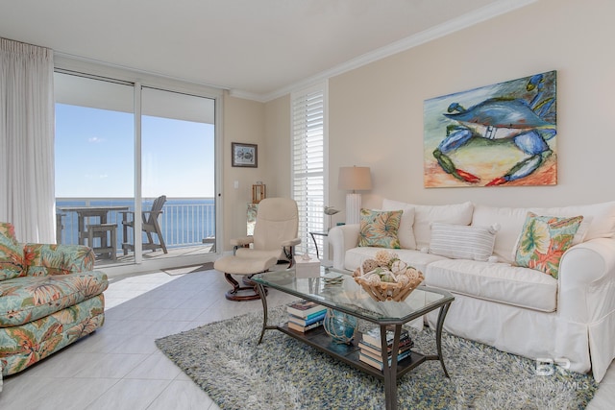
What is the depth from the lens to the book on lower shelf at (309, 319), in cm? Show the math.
Edge pixels: (288, 320), (324, 317)
Real span parallel to the image plane ≈ 23.5 cm
Span in pixels = √((324 - 288)² + (320 - 317)²) = 36 px
Focal length ≈ 340 px
Depth = focal length · real span / span in pixels = 340 · 23.5 / 36 = 221.9 cm
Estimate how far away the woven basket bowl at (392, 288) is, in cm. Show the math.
Edge pixels: (354, 281), (423, 277)
Real span parallel to the image plane ≈ 34.9 cm
Span in pixels = √((423 - 354)² + (281 - 277)²) = 69 px
Depth = focal length · real span / span in pixels = 340 · 34.9 / 69 = 172.0 cm
